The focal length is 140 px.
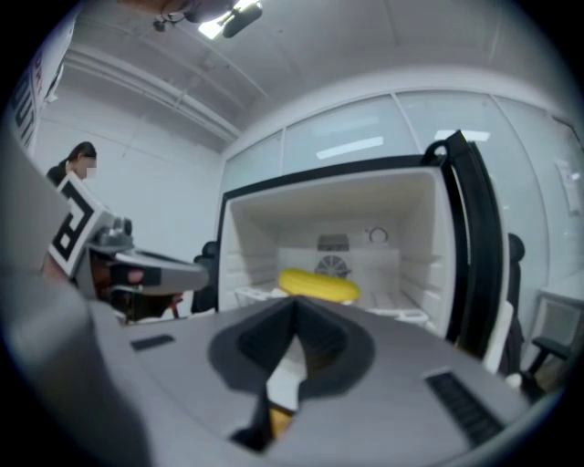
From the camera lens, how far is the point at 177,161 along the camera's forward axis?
1.43 metres

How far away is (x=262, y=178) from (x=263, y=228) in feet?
3.53

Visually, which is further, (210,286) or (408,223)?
(210,286)

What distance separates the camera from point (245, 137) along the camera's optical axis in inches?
65.71

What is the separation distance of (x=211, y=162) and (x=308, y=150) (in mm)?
1677

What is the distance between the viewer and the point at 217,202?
191.1 cm

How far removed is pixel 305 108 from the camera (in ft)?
3.86

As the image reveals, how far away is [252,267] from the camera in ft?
1.08

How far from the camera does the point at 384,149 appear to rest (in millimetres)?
732

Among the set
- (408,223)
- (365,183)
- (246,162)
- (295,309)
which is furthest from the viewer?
(246,162)

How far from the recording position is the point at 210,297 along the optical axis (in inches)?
40.04

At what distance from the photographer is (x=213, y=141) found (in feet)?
6.15

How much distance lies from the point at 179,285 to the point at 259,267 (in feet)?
0.74

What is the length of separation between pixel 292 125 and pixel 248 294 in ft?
5.10

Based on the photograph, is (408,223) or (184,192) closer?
(408,223)

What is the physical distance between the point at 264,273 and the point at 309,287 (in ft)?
0.61

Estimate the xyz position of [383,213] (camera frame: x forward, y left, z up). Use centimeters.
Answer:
(27.5, -20.1, 3.8)

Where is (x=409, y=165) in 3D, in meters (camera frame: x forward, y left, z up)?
(0.133, -0.145, 0.082)

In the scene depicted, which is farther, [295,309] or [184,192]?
[184,192]

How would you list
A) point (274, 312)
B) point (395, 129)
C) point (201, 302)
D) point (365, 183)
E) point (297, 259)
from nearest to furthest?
point (274, 312)
point (365, 183)
point (297, 259)
point (395, 129)
point (201, 302)

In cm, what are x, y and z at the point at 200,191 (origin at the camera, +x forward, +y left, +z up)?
(170.1, 133.3, 56.6)

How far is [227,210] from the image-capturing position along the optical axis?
0.28 m

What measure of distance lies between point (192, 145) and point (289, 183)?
237.3 cm
